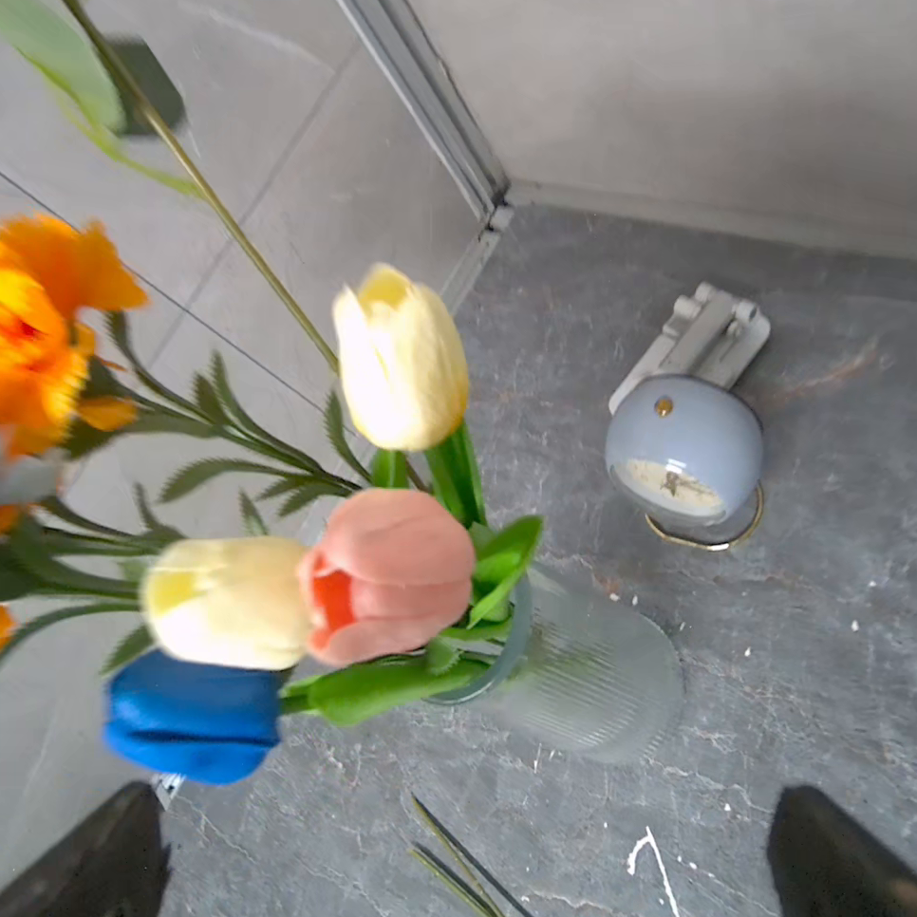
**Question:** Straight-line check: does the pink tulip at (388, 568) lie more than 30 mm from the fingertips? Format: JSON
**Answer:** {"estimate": true}

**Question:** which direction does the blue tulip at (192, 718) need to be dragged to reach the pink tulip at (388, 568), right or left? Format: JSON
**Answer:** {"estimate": "right"}

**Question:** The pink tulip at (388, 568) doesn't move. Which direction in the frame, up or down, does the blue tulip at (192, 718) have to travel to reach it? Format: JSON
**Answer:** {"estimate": "up"}

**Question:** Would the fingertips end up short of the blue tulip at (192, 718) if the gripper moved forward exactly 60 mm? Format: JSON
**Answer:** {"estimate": false}

